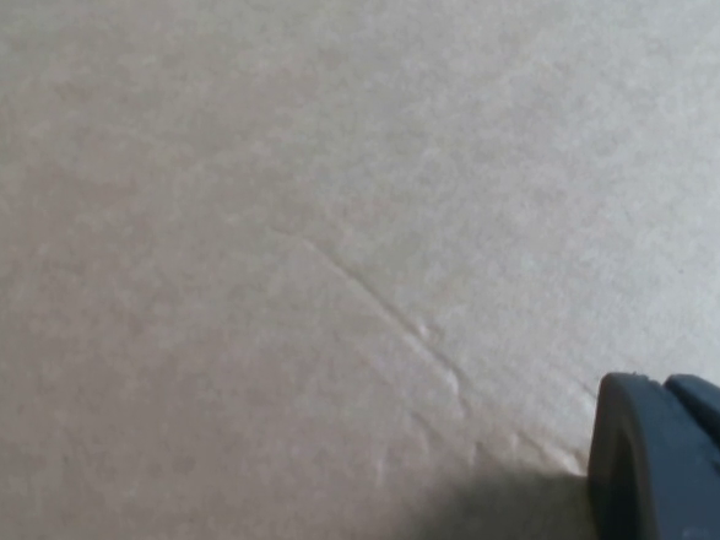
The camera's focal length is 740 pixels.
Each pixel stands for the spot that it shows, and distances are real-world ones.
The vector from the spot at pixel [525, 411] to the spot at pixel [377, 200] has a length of 4.9 centimeters.
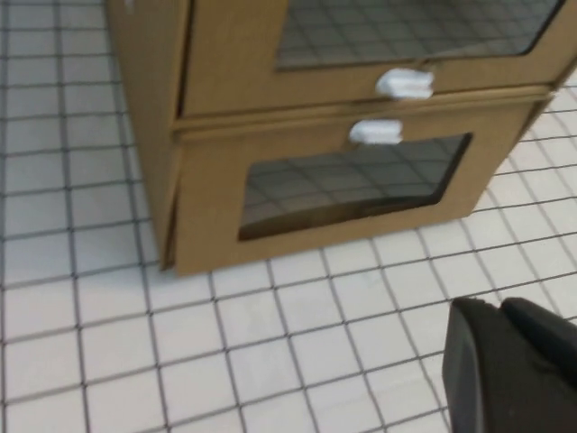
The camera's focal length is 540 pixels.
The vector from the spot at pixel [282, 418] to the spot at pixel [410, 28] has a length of 25.9 centimeters.
